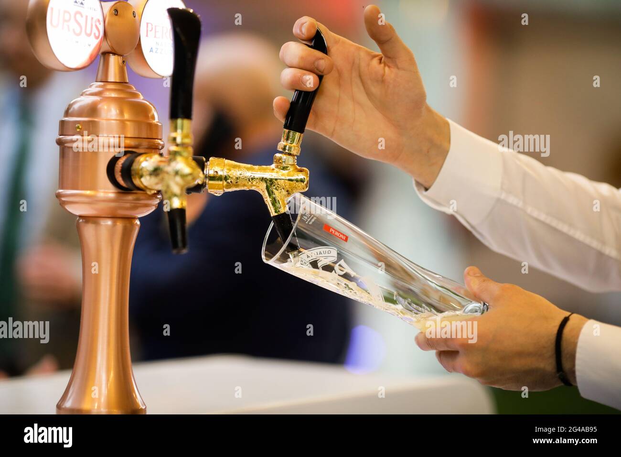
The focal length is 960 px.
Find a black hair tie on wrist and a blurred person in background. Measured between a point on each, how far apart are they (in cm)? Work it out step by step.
Black hair tie on wrist: at (560, 353), depth ≈ 88.0 cm
Blurred person in background: at (234, 233), depth ≈ 185.7 cm
Difference in the image plane ≈ 39.2 cm
Depth difference = 185.7 - 88.0 = 97.7 cm
Straight-line distance = sqrt(difference in the image plane^2 + depth difference^2) = sqrt(39.2^2 + 97.7^2) = 105.3 cm
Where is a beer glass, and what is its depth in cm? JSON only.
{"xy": [362, 266], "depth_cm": 76.9}
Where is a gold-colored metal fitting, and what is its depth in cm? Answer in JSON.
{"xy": [258, 180], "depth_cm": 74.0}
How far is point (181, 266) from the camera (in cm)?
187.1
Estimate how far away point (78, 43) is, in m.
0.71
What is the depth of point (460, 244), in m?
2.04
